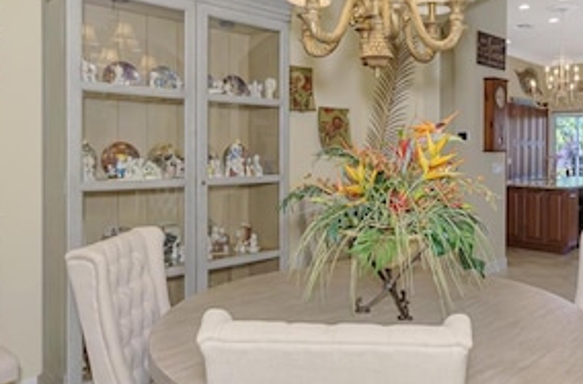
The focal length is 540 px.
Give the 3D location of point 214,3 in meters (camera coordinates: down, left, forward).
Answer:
(-1.06, 0.40, 3.02)

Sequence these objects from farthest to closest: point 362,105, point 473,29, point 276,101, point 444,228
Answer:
point 473,29 > point 362,105 > point 276,101 > point 444,228

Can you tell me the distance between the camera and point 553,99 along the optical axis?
8.29 meters

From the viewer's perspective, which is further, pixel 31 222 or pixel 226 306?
pixel 31 222

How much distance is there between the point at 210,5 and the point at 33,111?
1.04m

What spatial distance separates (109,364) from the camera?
5.73 feet

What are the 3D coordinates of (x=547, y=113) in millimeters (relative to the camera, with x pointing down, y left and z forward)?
(-1408, -4620, 9120)

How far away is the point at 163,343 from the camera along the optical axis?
5.37 feet

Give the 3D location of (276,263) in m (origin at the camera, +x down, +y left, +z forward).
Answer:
(0.43, 0.06, 3.48)

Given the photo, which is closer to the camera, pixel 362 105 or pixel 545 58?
pixel 362 105

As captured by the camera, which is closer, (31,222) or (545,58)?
(31,222)

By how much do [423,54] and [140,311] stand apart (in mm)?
1491

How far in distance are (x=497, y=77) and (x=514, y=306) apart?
13.9 ft

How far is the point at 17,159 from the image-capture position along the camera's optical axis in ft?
9.47

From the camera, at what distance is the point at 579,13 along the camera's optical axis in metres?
6.58

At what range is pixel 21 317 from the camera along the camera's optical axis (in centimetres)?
298

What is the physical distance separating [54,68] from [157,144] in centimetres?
62

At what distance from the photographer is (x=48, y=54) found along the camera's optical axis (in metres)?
2.83

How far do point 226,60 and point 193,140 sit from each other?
55 cm

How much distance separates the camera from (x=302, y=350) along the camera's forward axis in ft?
3.23

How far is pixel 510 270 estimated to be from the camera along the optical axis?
5.80 meters

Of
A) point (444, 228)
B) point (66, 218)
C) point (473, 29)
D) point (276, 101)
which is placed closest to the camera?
point (444, 228)

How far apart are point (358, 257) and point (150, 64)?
1832mm
